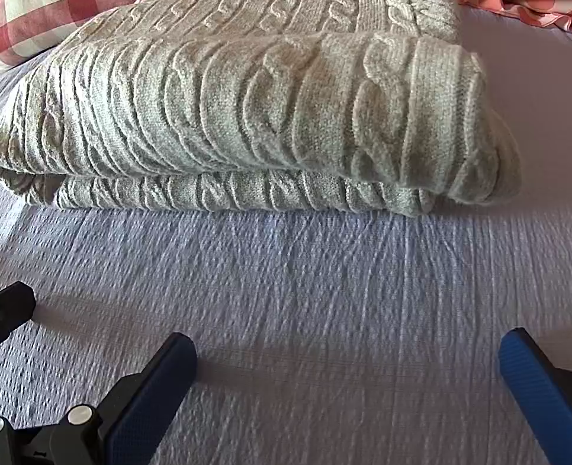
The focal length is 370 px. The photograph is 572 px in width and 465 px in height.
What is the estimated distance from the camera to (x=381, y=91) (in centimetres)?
7.9

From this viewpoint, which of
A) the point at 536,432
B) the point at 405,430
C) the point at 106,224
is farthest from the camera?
the point at 106,224

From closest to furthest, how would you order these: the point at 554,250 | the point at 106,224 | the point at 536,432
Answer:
the point at 536,432, the point at 554,250, the point at 106,224

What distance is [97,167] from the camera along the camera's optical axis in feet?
0.415

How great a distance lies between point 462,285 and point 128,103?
0.411 feet

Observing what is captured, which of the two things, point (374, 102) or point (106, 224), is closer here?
point (374, 102)

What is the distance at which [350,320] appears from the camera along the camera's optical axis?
114 mm

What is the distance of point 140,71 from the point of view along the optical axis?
0.101 m

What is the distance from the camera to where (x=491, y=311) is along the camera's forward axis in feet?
0.348

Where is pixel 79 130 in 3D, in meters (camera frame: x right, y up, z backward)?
(-0.079, 0.038, -0.120)

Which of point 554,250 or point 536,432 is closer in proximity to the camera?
point 536,432

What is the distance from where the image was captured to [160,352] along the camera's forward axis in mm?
97

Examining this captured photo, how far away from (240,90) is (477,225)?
0.317 feet

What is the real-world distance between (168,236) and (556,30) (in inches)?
12.79

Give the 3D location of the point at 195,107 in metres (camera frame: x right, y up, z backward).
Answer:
(-0.026, 0.034, -0.095)

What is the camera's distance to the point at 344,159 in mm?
86

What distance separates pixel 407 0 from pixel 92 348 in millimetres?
193

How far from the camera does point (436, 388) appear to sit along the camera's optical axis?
0.097m

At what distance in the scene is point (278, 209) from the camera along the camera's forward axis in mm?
134

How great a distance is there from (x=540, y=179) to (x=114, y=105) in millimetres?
171

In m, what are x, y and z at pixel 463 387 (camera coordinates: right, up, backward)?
(0.053, -0.048, -0.096)
